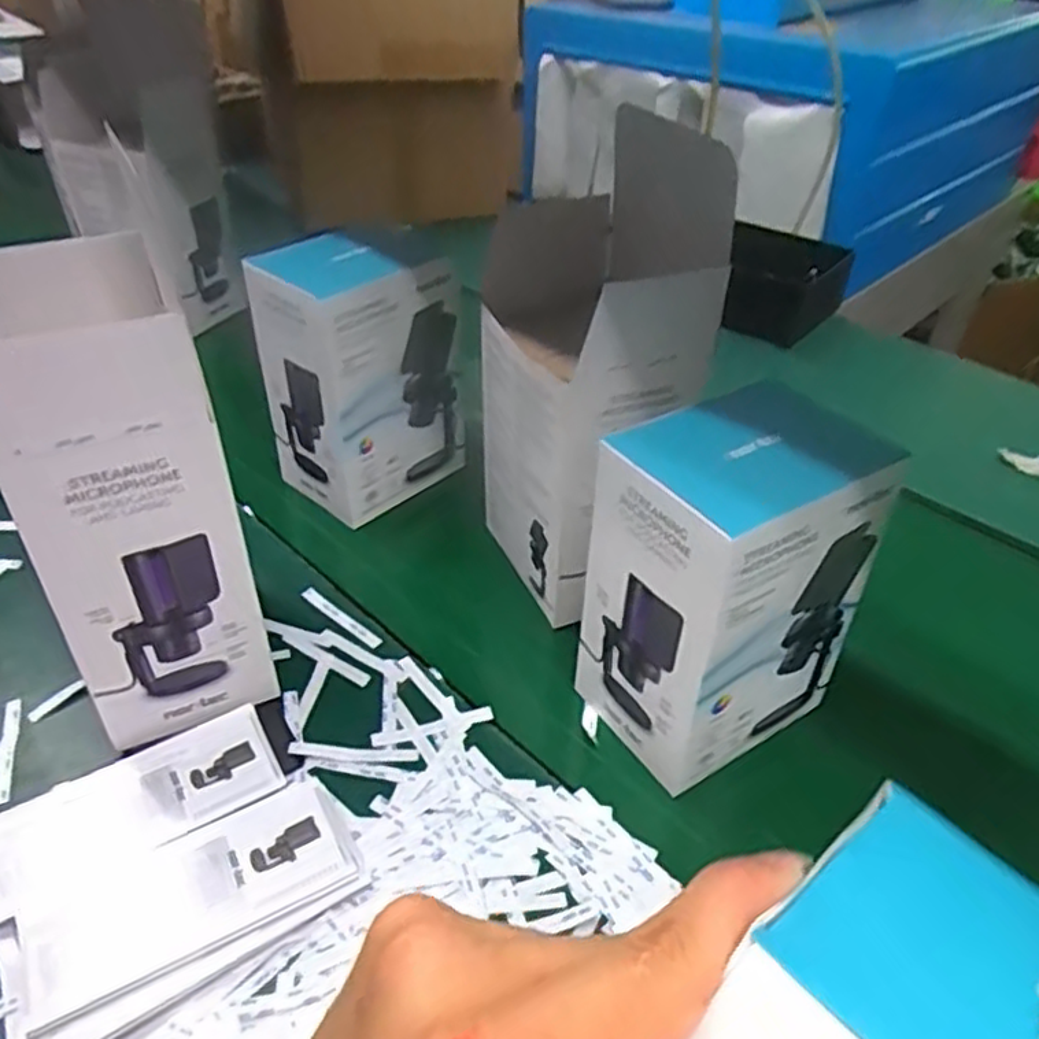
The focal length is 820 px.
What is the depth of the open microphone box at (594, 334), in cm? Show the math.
Edges: (653, 113), (551, 624)
Physical size ≈ 40.9 cm
Size in the image = √((653 - 551)² + (624 - 113)²) = 521 px
Distance from the camera = focal length × physical size / size in the image = 820 × 40.9 / 521 = 64.4 cm
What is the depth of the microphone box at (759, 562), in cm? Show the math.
Edges: (731, 391), (728, 765)
Physical size ≈ 25.4 cm
Size in the image = √((731 - 728)² + (765 - 391)²) = 374 px
Distance from the camera = focal length × physical size / size in the image = 820 × 25.4 / 374 = 55.7 cm
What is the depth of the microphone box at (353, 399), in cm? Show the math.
Edges: (353, 232), (353, 530)
Physical size ≈ 28.4 cm
Size in the image = 530 - 232 = 298 px
Distance from the camera = focal length × physical size / size in the image = 820 × 28.4 / 298 = 78.1 cm
